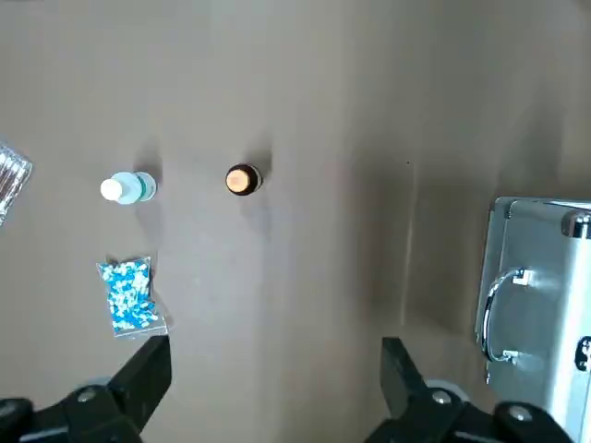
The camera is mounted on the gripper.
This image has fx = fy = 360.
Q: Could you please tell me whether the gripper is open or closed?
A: It is open.
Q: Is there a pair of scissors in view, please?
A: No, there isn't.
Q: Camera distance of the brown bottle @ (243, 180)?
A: 47.4 centimeters.
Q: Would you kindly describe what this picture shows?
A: A robot gripper is above a plain greyish surface holding a small white and pale blue bottle, a small dark bottle with a tan top, a clear bag of blue and white pieces, a silver case with a handle, and part of a shiny clear or silver item at the left edge.
